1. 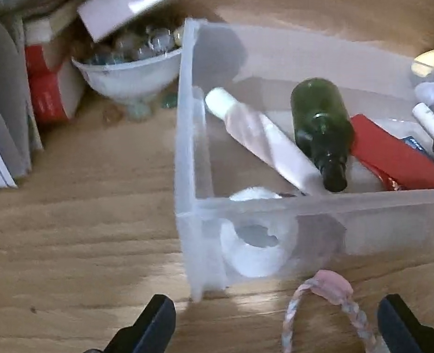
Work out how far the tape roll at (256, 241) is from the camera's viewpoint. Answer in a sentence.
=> In this image, the depth of the tape roll at (256, 241) is roughly 9.5 cm.
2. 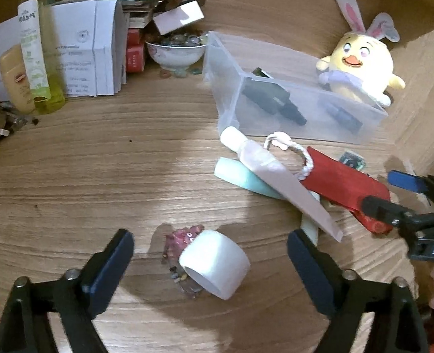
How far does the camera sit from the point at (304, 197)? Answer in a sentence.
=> From the lens, the point at (304, 197) is about 15.5 cm away.
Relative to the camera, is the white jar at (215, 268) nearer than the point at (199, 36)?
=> yes
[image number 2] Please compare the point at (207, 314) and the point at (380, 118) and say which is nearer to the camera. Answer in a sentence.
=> When the point at (207, 314) and the point at (380, 118) are compared by distance to the camera, the closer is the point at (207, 314).
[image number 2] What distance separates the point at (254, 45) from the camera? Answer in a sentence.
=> The camera is separated from the point at (254, 45) by 27.5 cm.
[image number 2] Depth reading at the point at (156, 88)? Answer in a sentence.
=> The point at (156, 88) lies at roughly 26.4 cm from the camera.
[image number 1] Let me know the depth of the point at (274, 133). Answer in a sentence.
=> In camera coordinates, the point at (274, 133) has a depth of 19.4 cm.
